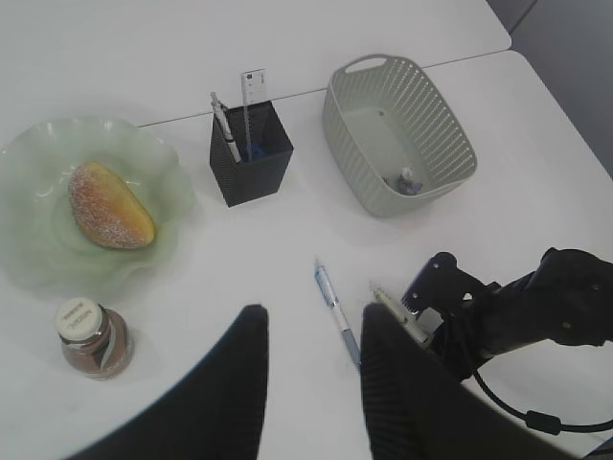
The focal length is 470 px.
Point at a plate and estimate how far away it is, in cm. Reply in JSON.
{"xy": [48, 254], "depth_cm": 53.2}
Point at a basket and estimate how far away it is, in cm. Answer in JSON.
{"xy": [390, 122], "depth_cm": 74.7}
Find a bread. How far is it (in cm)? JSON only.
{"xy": [109, 215], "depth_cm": 51.0}
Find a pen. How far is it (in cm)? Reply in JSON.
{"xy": [322, 278], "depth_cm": 59.8}
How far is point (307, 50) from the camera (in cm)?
77.7
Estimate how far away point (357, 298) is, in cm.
60.6
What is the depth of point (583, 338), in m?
0.367
